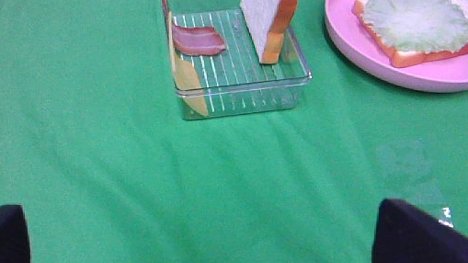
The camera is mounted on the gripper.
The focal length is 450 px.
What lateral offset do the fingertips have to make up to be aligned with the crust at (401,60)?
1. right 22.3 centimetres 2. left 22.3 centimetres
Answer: 1. right 22.3 centimetres
